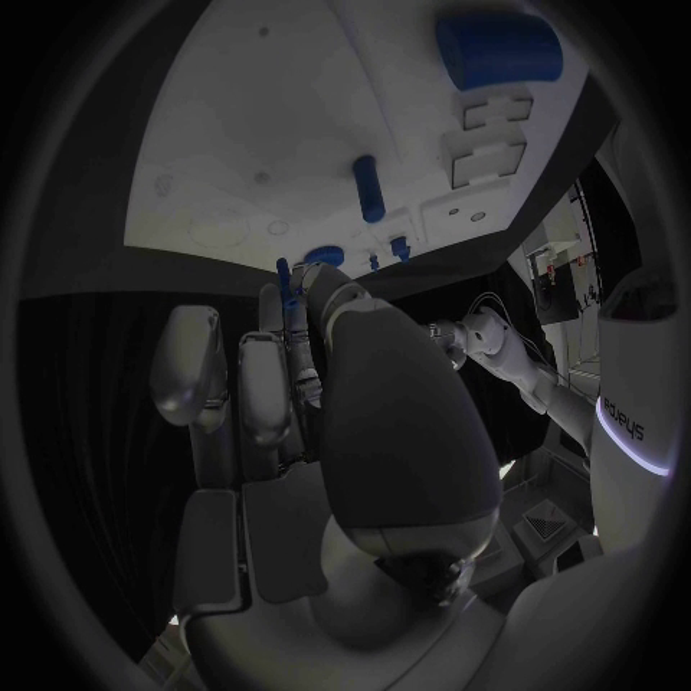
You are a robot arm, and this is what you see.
Q1. If I'm looking through this camera, how far away is the point at (436,254)? Write numbers in words.
A1. fourteen inches

Q2. If I'm looking through this camera, how far away is the point at (208,210)? Write numbers in words.
A2. five inches

Q3. If I'm looking through this camera, how far away is the point at (177,272)? Write numbers in words.
A3. eight inches

Q4. If I'm looking through this camera, how far away is the point at (481,399)? Write numbers in words.
A4. forty-three inches

Q5. If I'm looking through this camera, how far away is the point at (248,304)? Write numbers in words.
A5. sixteen inches

Q6. If I'm looking through this camera, how far away is the point at (474,172)? Write numbers in words.
A6. five inches

Q7. I want to know how far the point at (413,222) is from the camera. Write numbers in words.
A7. nine inches

